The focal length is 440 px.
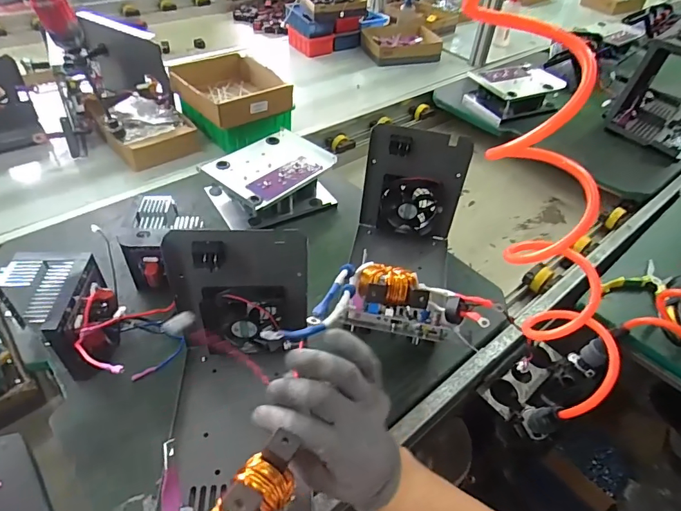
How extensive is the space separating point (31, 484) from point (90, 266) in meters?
0.240

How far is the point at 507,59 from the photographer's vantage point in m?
1.409

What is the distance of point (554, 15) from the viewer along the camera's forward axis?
6.797 feet

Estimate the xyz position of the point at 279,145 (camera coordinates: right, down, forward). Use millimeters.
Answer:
(-114, -204, 820)

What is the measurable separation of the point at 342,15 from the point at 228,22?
0.683 meters

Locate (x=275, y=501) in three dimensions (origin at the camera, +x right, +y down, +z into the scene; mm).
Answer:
(-43, 163, 294)

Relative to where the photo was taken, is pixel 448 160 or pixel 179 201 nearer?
pixel 448 160

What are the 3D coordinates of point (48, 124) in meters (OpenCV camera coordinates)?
(-0.603, -0.271, 0.913)

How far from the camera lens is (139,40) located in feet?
3.103

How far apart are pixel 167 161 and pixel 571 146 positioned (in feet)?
3.191

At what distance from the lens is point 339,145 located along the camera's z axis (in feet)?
3.353

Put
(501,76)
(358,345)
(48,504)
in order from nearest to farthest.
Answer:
(358,345)
(48,504)
(501,76)

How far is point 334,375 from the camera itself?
33.5 cm

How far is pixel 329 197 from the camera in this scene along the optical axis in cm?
80.2

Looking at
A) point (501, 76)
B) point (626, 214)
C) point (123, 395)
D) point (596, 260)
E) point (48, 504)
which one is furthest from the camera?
point (501, 76)

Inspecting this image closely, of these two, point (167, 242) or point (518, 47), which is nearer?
point (167, 242)

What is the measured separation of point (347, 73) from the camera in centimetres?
130.0

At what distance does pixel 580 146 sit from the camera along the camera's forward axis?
1.103 metres

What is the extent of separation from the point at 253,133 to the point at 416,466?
74.0cm

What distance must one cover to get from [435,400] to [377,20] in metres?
1.233

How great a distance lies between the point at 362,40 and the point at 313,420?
1267 mm

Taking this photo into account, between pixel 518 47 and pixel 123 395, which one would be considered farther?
pixel 518 47

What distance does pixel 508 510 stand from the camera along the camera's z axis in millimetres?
1156
